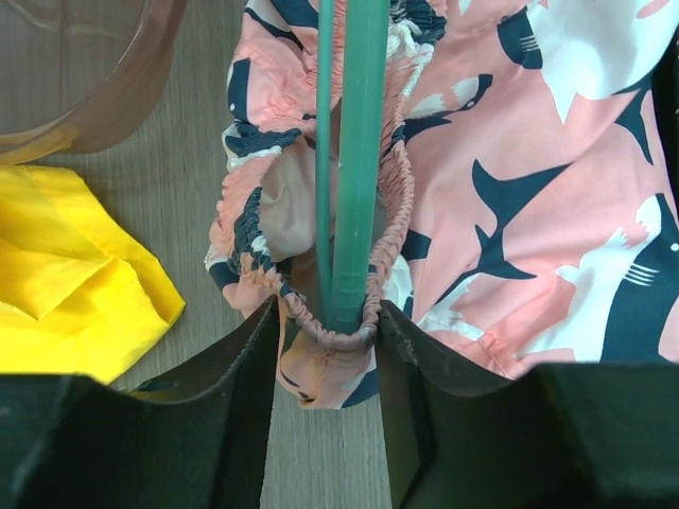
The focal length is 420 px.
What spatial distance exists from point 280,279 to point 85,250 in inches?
7.44

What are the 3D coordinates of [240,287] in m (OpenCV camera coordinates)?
(-0.039, 0.012, 0.164)

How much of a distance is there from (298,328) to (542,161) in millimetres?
151

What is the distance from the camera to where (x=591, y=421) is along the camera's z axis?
3.3 cm

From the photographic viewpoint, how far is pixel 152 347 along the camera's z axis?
0.908 ft

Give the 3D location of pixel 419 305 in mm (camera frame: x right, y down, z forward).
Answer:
(37, 23, 196)

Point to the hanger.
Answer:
(355, 159)

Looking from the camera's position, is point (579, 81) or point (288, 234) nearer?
point (288, 234)

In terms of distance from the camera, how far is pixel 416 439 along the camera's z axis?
7.5cm

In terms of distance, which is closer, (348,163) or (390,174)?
(348,163)

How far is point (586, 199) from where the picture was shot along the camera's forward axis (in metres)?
0.204

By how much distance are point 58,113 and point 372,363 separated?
0.282 m

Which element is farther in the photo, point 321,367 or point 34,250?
point 34,250

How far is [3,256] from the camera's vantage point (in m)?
0.251

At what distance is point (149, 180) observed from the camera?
0.911 ft

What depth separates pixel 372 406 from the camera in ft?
0.833

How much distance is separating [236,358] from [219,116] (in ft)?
0.724

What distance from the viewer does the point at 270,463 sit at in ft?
0.866
